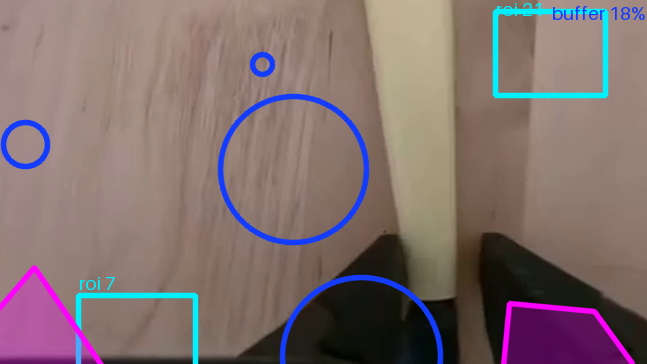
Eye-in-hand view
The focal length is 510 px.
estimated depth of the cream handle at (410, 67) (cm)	9.7
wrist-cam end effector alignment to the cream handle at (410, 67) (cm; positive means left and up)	(0.6, 3.9)
